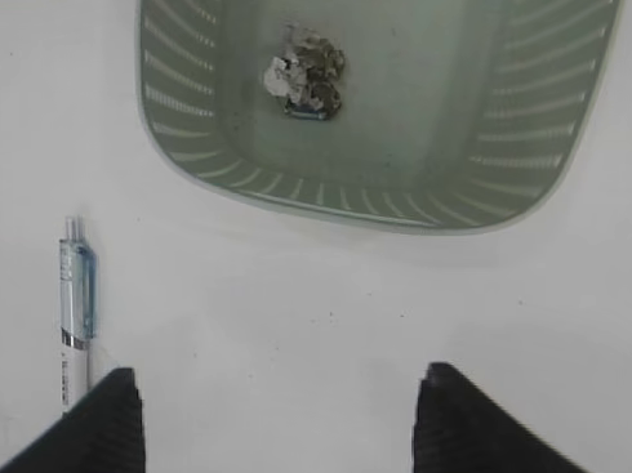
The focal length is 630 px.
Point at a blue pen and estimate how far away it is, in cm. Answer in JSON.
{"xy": [76, 255], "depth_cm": 30.4}
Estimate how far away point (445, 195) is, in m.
0.281
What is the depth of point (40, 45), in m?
0.307
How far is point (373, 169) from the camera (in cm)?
30.1
